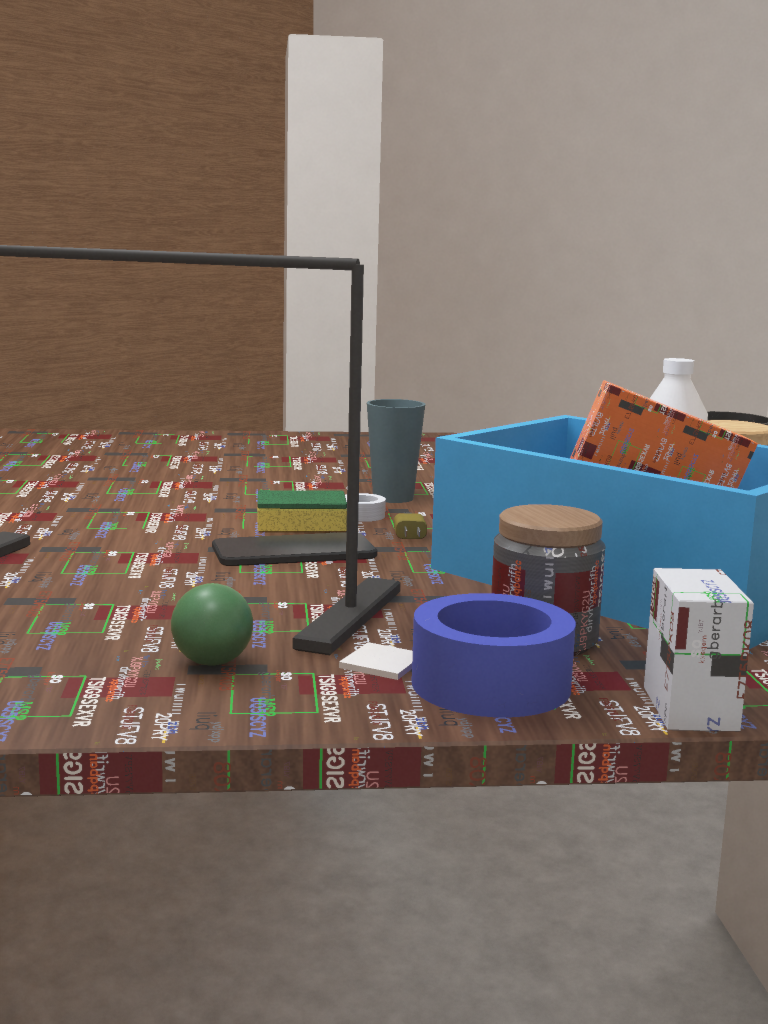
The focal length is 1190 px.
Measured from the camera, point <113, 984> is 1.79 m away.
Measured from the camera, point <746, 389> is 3.66 m away.
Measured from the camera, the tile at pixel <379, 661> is 0.83 m away.
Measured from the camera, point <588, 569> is 0.84 m away.
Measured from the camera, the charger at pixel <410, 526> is 1.17 m away.
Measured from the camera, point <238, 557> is 1.06 m away.
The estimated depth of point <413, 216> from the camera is 4.37 m.
